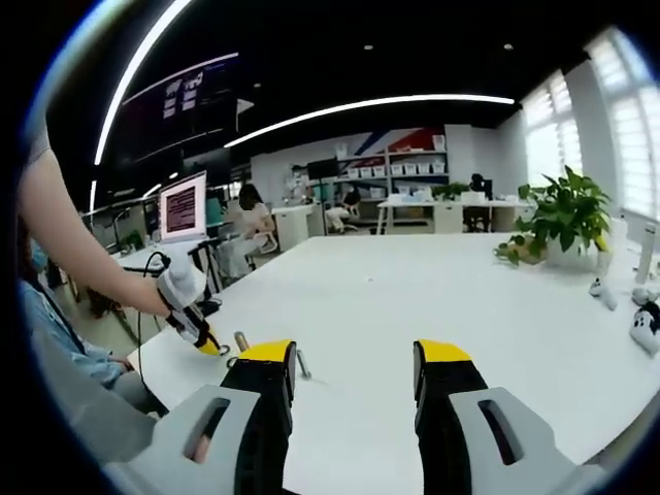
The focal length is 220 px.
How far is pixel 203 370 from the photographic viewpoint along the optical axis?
0.984 feet

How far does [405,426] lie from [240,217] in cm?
282.2

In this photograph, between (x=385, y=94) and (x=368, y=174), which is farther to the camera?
(x=368, y=174)

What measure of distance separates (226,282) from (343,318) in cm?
242.5

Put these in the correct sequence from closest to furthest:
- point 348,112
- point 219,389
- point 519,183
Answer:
point 219,389, point 519,183, point 348,112

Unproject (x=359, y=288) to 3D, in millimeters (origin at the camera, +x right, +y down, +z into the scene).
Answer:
(32, 121, 623)

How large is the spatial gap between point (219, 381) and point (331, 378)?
206 mm

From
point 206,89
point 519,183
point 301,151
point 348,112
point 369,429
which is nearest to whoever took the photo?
point 369,429

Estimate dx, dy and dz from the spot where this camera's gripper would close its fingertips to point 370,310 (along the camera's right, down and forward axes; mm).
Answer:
(41, 97, 368)

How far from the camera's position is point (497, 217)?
320.2 centimetres

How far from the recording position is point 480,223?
3.676m

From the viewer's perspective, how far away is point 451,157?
187.12 inches

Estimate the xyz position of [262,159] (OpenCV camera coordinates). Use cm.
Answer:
(-262.6, -265.8, 594.5)

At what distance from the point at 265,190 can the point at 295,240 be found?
3174mm

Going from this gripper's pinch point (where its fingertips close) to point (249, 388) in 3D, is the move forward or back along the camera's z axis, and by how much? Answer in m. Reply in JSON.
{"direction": "back", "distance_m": 0.065}

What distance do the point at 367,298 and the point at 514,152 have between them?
5.160 meters

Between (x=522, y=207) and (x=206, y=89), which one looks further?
(x=522, y=207)

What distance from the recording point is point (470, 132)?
14.495 feet

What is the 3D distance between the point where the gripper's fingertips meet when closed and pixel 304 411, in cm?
22.2

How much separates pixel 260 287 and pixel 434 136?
5.634m

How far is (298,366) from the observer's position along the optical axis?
1.093ft

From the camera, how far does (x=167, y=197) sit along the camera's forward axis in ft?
2.271

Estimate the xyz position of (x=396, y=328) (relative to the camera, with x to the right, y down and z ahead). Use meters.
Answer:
(0.099, 0.169, 0.420)

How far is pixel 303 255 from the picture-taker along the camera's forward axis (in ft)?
3.307

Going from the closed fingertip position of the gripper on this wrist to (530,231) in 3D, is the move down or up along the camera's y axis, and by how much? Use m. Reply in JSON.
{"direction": "up", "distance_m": 0.108}

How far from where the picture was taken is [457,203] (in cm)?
279.1
